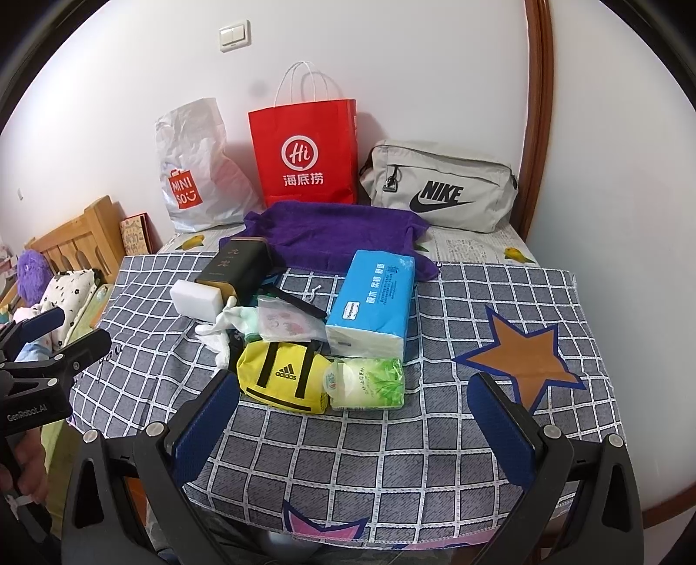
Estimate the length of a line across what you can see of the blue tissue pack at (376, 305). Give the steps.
True span ≈ 8.7 cm
Edges: (335, 299), (409, 310)
Span in the image = √((409 - 335)² + (310 - 299)²) = 75 px
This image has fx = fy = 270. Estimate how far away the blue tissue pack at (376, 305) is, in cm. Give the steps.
Distance = focal length · true span / span in the image = 270 · 8.7 / 75 = 31.3 cm
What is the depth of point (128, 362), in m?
0.30
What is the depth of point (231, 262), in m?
0.38
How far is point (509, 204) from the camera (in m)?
0.56
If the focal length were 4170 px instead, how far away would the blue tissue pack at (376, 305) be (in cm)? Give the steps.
Distance = focal length · true span / span in the image = 4170 · 8.7 / 75 = 483.7 cm
